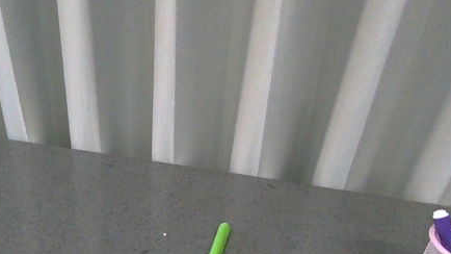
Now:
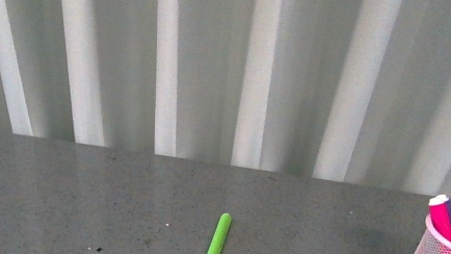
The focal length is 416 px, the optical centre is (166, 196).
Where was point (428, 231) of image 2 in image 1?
[431, 244]
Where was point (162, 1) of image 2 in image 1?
[160, 6]
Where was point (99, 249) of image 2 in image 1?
out of view
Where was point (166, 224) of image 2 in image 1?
[164, 234]
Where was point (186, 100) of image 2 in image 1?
[184, 106]
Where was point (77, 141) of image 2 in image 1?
[73, 146]
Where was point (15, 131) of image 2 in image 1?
[10, 137]
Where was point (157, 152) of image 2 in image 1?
[154, 158]
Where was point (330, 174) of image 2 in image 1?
[331, 181]
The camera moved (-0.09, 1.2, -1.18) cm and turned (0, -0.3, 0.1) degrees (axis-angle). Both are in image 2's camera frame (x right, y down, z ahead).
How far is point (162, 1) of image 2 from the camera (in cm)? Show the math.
Match in image 1: (160, 6)
Lens distortion: small
With the camera's turn undone = (160, 6) rotated by (0, 0.3, -0.1) degrees = (162, 6)
Shift in y = 6 - 1 = 5 px, too small to triangulate
Depth by eye ~ 60.9 cm
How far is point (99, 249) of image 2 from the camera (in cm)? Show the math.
Match in image 1: out of view, so can't triangulate
Depth by eye ~ 52.5 cm
